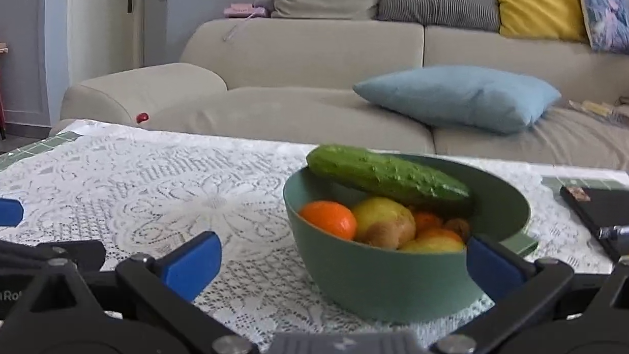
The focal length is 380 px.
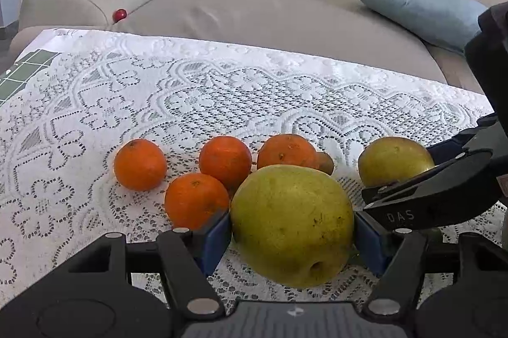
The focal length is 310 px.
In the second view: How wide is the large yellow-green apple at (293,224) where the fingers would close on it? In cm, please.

approx. 5.3 centimetres

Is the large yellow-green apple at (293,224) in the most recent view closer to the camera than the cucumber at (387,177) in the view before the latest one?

yep

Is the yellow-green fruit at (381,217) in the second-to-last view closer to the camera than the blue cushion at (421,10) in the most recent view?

yep

